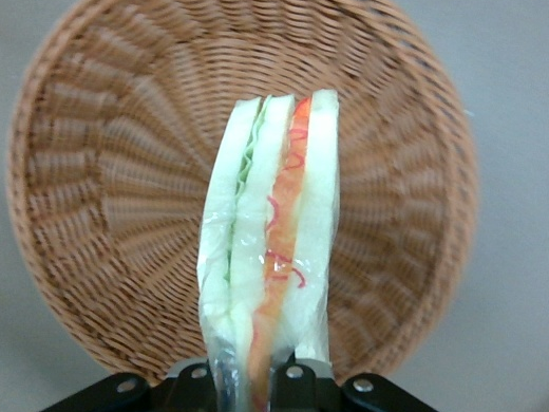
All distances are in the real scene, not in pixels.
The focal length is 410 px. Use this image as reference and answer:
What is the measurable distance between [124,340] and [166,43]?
20.7 cm

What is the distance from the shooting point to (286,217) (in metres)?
0.146

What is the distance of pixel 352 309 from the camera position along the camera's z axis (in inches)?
11.36

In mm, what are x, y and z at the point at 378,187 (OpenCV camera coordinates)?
(71, -13, 276)

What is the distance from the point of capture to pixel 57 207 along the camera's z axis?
0.291 metres

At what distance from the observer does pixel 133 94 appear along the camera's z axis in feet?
0.951

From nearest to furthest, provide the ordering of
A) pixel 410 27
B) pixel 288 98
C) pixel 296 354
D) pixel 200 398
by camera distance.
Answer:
pixel 200 398
pixel 296 354
pixel 288 98
pixel 410 27

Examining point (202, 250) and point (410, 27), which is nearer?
point (202, 250)

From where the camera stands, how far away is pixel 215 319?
132mm

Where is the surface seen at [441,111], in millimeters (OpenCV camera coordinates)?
(91, -51, 219)

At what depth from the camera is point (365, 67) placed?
0.820 ft

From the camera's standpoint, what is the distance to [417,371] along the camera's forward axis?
311 millimetres

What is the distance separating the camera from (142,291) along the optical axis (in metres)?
0.314

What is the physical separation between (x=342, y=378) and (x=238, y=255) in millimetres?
163

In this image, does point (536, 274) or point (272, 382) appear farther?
point (536, 274)

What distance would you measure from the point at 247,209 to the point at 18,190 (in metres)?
0.199

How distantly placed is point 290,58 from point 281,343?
0.197 meters

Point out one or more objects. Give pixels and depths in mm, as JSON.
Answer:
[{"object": "sandwich", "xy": [271, 267], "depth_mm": 137}, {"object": "basket", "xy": [108, 162], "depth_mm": 303}]
